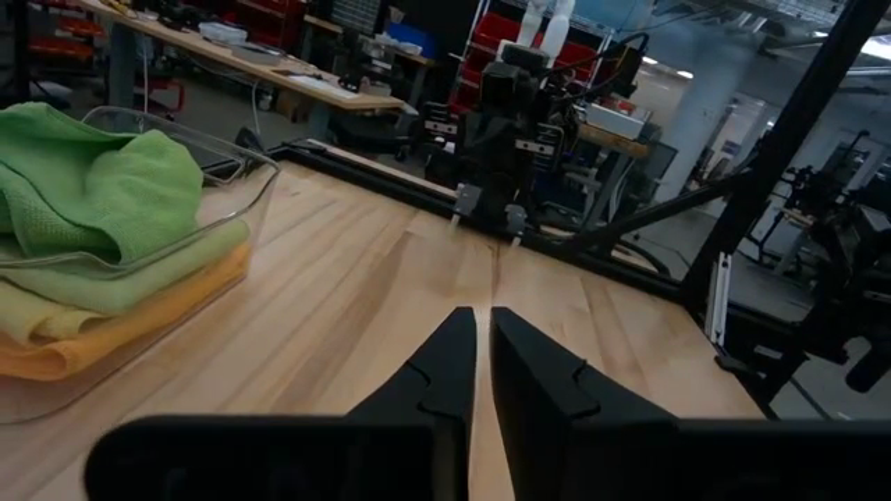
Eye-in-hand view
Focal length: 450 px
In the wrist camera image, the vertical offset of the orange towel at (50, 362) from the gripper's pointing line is 0.088 m down.
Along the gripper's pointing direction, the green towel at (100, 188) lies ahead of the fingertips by 0.178 m.
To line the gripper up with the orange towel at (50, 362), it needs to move 0.236 m to the left.
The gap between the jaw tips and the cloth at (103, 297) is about 0.274 m.
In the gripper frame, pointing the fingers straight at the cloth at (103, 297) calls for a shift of 0.221 m to the left and 0.061 m down.
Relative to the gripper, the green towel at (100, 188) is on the left.
